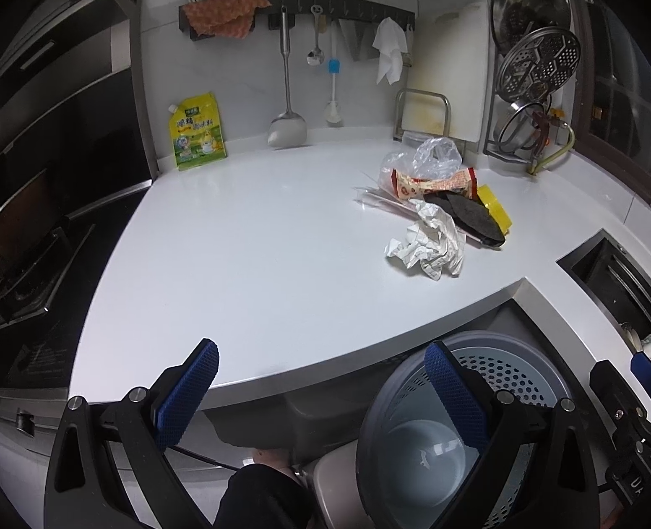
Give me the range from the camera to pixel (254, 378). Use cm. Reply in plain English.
Along the camera's viewing axis, pixel (254, 378) is 15.8 centimetres out.
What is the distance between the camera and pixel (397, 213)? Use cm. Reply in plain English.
The camera is separated from pixel (397, 213) by 33.2 centimetres.
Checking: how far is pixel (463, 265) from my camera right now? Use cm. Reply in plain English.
Pixel (463, 265) lies at roughly 24.9 centimetres from the camera.
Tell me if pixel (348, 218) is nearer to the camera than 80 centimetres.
Yes.
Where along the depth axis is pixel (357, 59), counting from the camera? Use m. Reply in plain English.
From the viewpoint of this photo, pixel (357, 59) is 0.510 metres away.
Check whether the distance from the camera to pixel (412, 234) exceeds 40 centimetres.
No.
